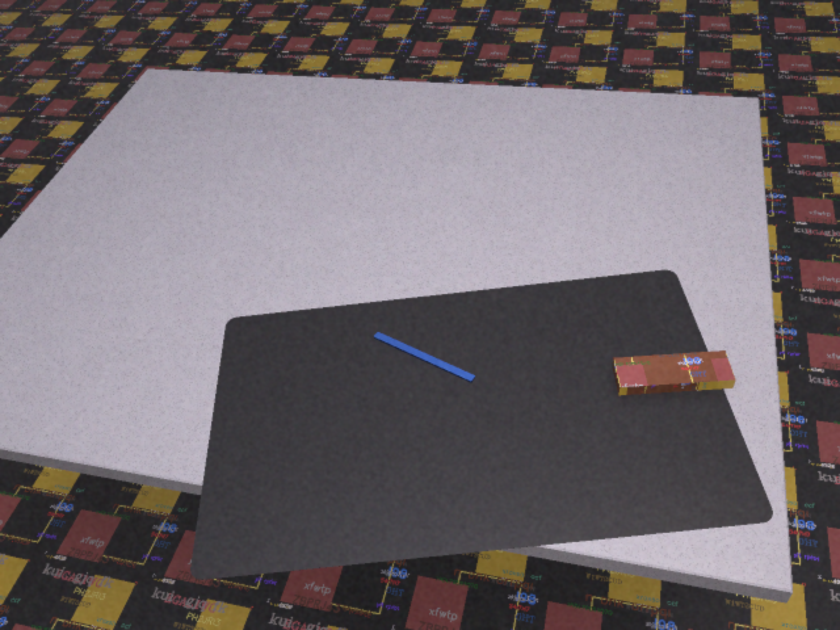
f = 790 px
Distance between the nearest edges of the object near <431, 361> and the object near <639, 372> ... 17 cm
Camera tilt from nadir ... 43°
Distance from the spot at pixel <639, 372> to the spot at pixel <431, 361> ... 26 cm
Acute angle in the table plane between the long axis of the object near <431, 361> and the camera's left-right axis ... 34°
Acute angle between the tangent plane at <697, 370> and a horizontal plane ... 0°
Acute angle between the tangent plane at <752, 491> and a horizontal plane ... 0°
